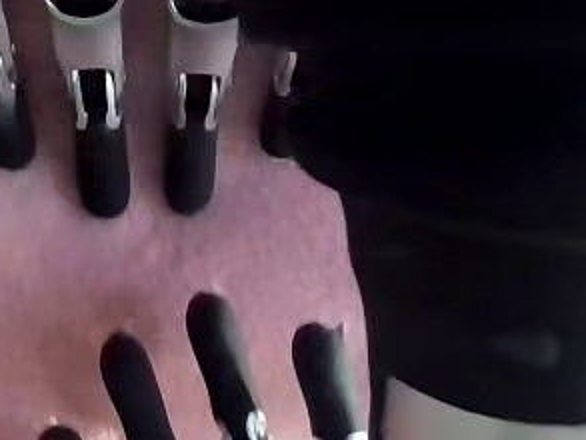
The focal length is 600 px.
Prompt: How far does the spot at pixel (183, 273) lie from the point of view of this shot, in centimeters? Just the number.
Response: 18.4

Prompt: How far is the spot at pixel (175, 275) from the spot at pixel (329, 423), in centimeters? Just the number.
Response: 6.4

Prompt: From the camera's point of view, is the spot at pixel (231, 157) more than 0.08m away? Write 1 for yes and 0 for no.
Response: 1

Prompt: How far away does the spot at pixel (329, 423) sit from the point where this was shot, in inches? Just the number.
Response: 6.0

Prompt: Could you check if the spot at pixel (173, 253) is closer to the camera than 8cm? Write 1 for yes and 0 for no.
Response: 0

